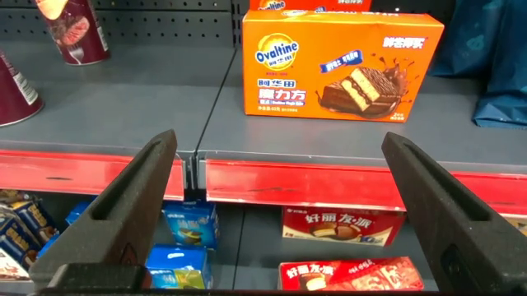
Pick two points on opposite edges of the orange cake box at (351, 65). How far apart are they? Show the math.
Actual size ≈ 17.3 cm
Opposite edges: (244, 60), (425, 69)
Size in pixels = sqrt((425 - 244)^2 + (69 - 60)^2) = 181 px
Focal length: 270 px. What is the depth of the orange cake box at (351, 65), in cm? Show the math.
Distance = focal length * actual size / size in pixels = 270 * 17.3 / 181 = 25.8 cm
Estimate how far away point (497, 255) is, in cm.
6.5
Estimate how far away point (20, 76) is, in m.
0.294
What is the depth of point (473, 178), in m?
0.241
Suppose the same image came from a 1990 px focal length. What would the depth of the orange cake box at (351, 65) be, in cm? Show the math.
Distance = focal length * actual size / size in pixels = 1990 * 17.3 / 181 = 190.2 cm
